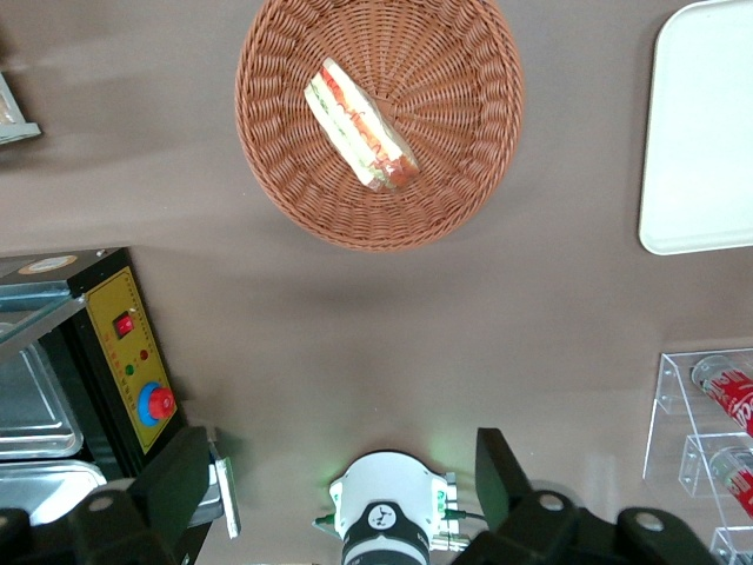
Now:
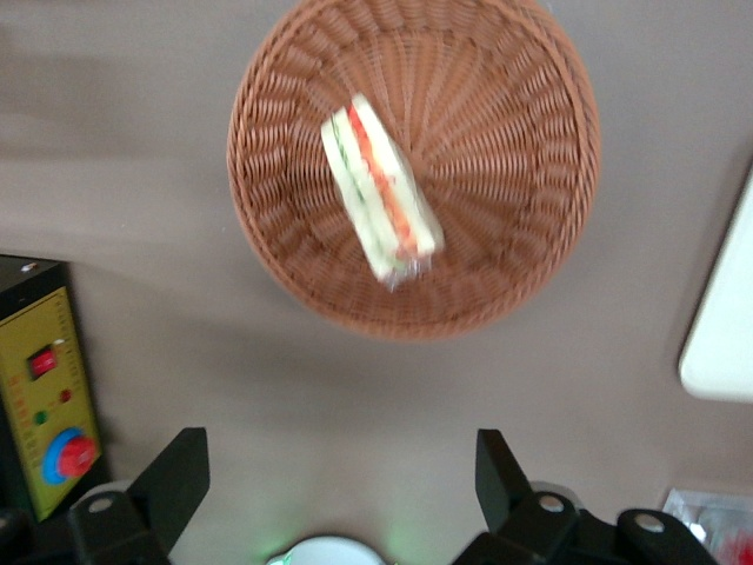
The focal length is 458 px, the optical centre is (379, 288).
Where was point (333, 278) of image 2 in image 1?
[337, 214]
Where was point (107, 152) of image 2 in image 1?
[145, 149]
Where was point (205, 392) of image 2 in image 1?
[252, 338]
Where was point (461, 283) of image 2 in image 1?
[439, 197]
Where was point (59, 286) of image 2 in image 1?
[125, 265]
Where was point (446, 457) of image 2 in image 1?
[462, 359]
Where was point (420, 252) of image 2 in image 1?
[392, 159]
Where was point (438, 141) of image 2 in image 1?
[396, 84]
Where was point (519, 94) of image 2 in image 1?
[452, 33]
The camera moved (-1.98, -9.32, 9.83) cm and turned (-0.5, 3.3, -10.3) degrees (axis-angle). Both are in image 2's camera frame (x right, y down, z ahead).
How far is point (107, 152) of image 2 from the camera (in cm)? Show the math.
Match in image 1: (145, 149)
Lens distortion: small
With the camera's turn undone = (145, 149) rotated by (0.5, -3.3, 10.3) degrees = (140, 97)
Disparity in y = 97 - 152 = -55 px
Pixels from centre = 97 - 288 = -191 px
Depth = (focal length * move down - pixels from centre * move ahead) / disparity = (458 * (-9.32) - (-191) * 9.83) / (-55) = (-4268.56 - (-1877.53)) / (-55) = -2391.03 / (-55) = 43.5 cm
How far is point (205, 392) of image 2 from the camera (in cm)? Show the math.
Match in image 1: (252, 338)
Lens distortion: small
With the camera's turn undone = (252, 338) rotated by (0.5, -3.3, 10.3) degrees = (217, 309)
Disparity in y = 309 - 392 = -83 px
Pixels from centre = 309 - 288 = 21 px
Depth = (focal length * move down - pixels from centre * move ahead) / disparity = (458 * (-9.32) - 21 * 9.83) / (-83) = (-4268.56 - 206.43) / (-83) = -4474.99 / (-83) = 53.9 cm
